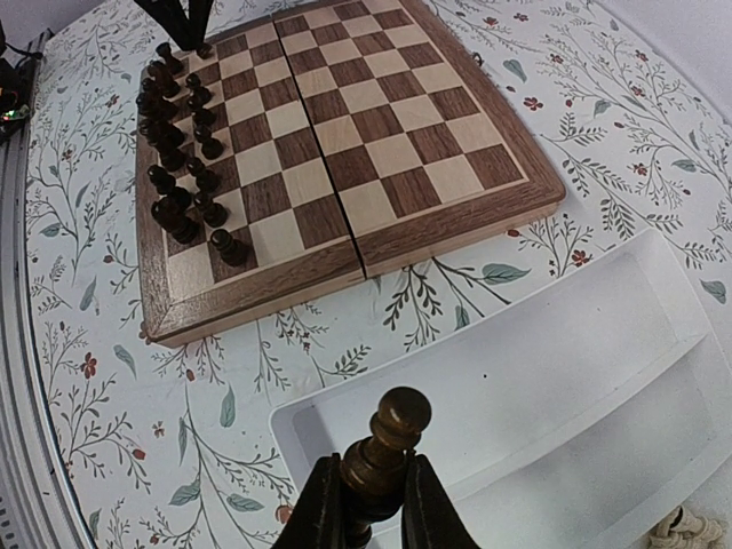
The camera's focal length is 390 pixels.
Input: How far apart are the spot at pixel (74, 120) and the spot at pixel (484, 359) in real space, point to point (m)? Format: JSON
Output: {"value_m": 0.476}
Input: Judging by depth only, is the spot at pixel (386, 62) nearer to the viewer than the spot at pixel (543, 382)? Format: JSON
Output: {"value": false}
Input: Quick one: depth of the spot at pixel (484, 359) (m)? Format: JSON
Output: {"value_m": 0.220}
